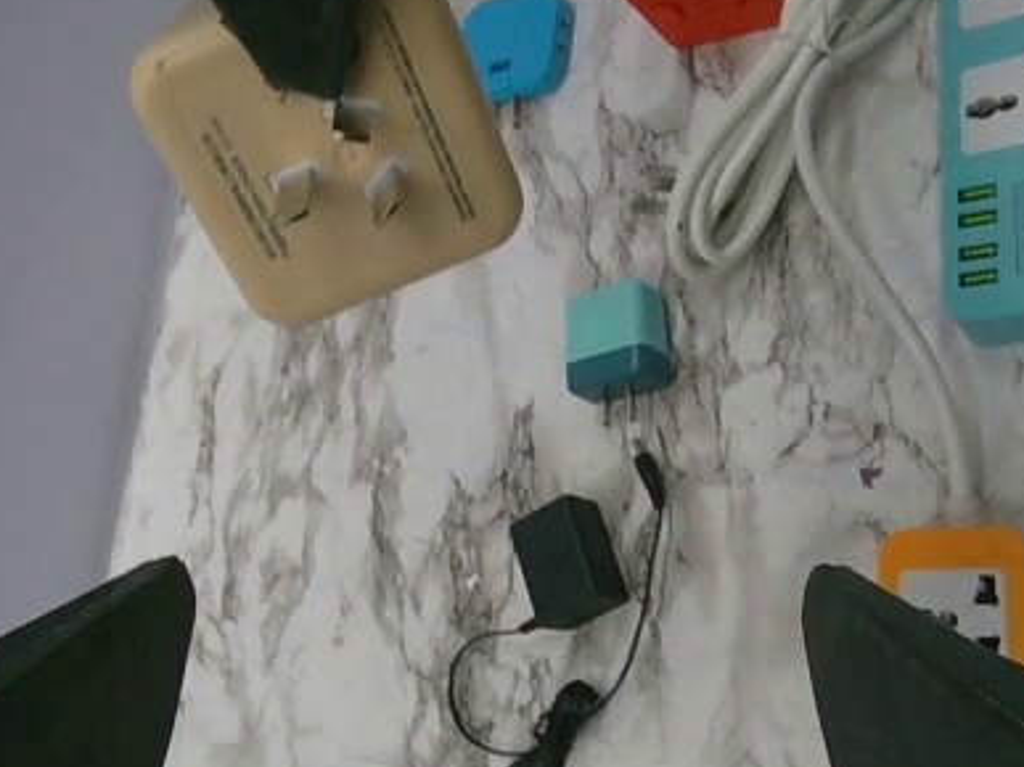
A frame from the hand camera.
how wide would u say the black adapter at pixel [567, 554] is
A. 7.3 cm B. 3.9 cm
B

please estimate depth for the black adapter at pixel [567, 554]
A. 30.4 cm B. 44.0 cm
B

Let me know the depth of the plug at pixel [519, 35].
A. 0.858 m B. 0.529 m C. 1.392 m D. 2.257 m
B

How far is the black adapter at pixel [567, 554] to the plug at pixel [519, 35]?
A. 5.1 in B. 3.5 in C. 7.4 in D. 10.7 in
D

